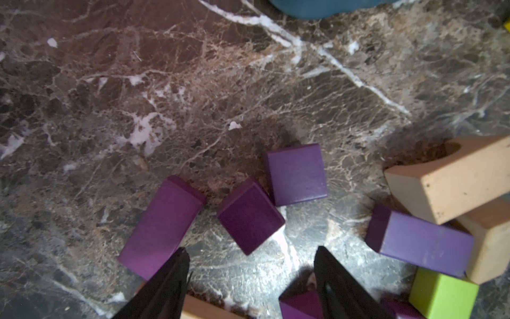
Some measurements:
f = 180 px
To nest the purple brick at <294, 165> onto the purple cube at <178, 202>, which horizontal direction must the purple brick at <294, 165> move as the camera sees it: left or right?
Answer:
left
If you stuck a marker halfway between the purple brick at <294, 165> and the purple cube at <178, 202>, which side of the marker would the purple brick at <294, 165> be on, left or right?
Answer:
right
